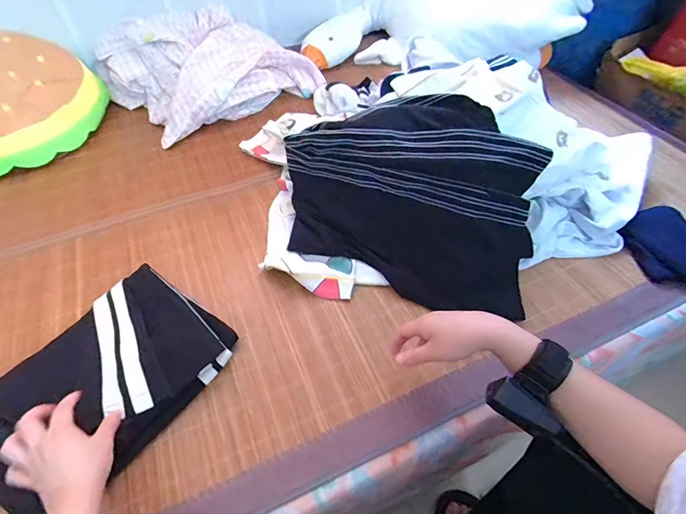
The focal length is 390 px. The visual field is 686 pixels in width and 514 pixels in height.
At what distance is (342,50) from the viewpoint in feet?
3.56

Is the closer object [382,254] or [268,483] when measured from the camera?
[268,483]

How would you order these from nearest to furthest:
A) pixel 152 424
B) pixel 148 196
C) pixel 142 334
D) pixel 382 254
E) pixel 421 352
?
pixel 421 352 → pixel 152 424 → pixel 142 334 → pixel 382 254 → pixel 148 196

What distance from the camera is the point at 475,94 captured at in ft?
2.27

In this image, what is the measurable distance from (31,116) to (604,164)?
121.1 cm

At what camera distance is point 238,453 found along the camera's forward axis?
0.50m

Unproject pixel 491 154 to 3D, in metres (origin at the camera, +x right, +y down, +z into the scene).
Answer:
(0.229, -0.157, 0.592)

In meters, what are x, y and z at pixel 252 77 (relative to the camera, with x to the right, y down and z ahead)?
(-0.219, -0.437, 0.937)

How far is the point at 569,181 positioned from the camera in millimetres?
708

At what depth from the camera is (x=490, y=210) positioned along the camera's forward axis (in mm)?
612

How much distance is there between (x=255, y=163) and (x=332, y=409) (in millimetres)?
563

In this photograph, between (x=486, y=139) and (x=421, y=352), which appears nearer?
(x=421, y=352)

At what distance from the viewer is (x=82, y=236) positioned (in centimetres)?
72.4

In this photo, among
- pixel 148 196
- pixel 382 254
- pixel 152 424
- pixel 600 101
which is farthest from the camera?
pixel 600 101

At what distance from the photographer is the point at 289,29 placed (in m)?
1.15

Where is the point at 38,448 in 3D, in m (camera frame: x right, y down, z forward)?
(-0.322, 0.203, 0.407)

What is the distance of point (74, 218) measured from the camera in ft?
2.49

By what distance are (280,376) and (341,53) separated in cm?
92.4

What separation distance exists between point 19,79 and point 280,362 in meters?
0.88

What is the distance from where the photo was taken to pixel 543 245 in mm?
682

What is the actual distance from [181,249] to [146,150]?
34.0 cm

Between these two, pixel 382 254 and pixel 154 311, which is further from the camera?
pixel 382 254

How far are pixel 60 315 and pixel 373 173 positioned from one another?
0.56 m
